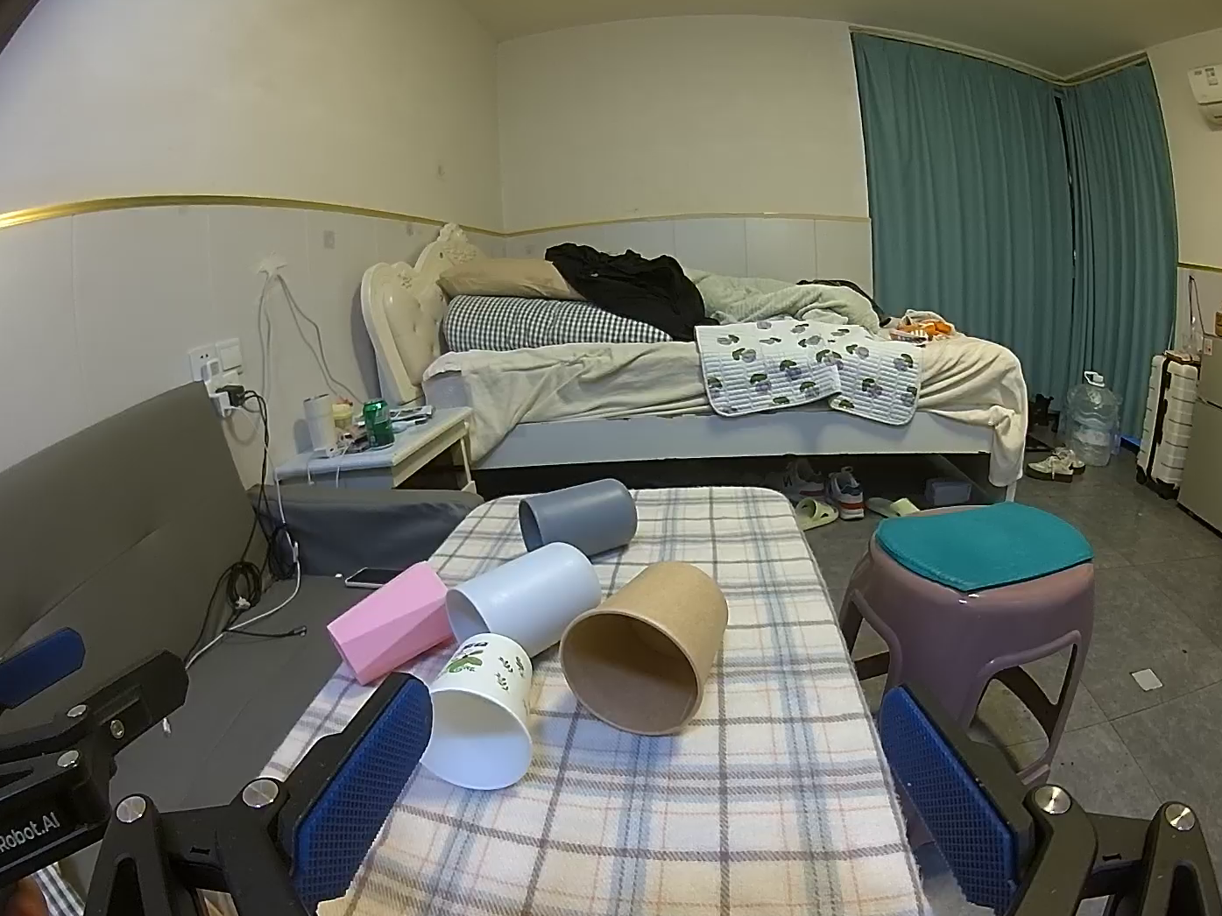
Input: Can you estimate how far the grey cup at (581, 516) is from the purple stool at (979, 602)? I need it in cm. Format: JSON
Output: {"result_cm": 41.8}
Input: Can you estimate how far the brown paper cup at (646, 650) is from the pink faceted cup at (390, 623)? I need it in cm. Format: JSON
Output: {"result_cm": 19.0}
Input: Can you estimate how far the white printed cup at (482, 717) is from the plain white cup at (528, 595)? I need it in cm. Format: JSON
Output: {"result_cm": 11.6}
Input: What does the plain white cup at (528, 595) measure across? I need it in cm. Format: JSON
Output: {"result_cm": 6.8}
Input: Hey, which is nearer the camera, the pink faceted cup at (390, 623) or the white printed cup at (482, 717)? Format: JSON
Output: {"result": "white printed cup"}
